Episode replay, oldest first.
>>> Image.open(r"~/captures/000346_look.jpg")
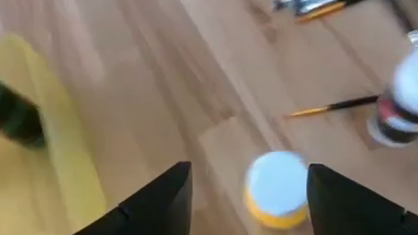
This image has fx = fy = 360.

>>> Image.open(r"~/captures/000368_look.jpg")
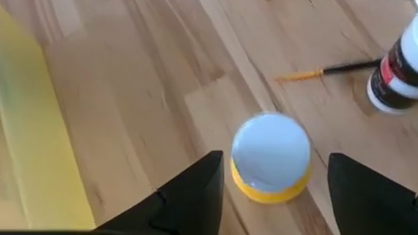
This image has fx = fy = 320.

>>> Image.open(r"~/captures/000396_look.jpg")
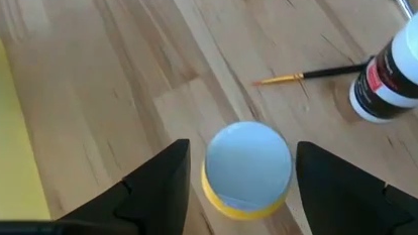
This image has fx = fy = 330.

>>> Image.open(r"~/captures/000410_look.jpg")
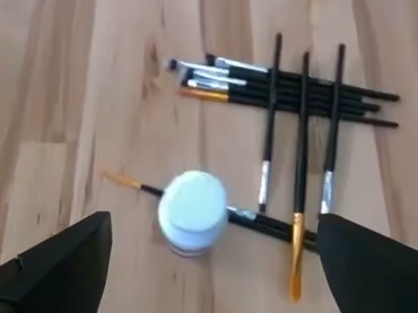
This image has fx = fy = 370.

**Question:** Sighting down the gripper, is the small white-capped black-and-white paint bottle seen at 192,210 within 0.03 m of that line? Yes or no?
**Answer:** Yes

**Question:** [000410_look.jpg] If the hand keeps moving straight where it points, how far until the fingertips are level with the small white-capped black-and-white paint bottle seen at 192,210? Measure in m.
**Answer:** Something like 0.04 m.

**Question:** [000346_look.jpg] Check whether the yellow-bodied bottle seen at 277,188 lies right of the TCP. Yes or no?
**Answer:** Yes

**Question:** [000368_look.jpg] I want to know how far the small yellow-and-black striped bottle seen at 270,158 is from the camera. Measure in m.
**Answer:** 0.11 m from the camera.

